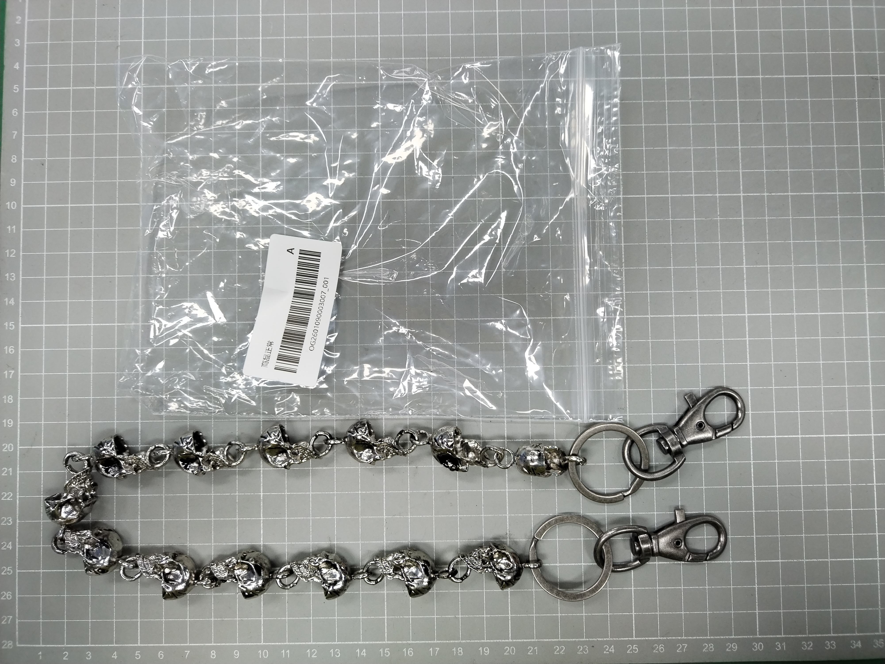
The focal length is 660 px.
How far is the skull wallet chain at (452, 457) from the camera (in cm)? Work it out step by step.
Opposite edges: (65, 484), (738, 427)
True size ≈ 26.9 cm
Size in the image = √((738 − 65)² + (484 − 427)²) = 675 px
Distance = focal length × true size ÷ size in the image = 660 × 26.9 ÷ 675 = 26.3 cm
